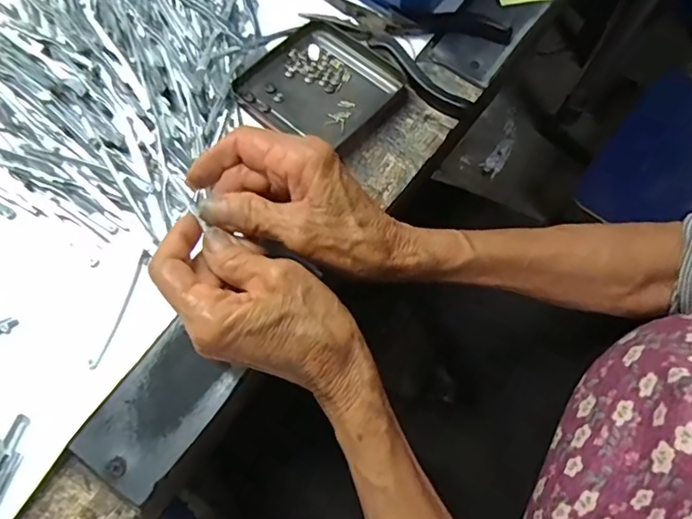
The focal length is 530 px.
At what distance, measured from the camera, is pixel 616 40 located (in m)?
1.320

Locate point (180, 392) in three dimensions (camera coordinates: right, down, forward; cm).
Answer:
(-9.4, 7.5, 30.1)

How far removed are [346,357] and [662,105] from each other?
116.1 centimetres

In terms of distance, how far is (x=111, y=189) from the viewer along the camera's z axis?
0.355m

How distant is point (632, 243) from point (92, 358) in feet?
1.081

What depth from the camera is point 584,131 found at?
1152 millimetres

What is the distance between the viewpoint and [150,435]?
0.291m

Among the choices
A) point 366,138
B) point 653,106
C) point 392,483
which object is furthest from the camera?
point 653,106

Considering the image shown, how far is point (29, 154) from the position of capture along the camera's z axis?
14.27 inches

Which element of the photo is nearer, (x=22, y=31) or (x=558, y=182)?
(x=22, y=31)

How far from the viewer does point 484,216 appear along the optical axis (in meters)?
0.540

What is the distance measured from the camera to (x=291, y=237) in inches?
10.33

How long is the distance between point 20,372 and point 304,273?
0.193 meters

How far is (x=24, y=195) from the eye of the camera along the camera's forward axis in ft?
1.171

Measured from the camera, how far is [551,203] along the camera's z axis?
1181mm

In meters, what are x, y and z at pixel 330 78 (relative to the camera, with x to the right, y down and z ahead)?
(-0.012, -0.137, 0.403)

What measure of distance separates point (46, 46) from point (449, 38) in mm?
303

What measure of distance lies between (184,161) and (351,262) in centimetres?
16.0

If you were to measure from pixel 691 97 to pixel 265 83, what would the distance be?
108.6cm

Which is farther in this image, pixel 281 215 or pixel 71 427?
pixel 71 427

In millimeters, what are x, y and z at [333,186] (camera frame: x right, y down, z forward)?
(-6, -37, 268)

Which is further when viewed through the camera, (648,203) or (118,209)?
(648,203)

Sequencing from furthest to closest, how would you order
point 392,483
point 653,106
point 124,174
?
point 653,106 → point 124,174 → point 392,483
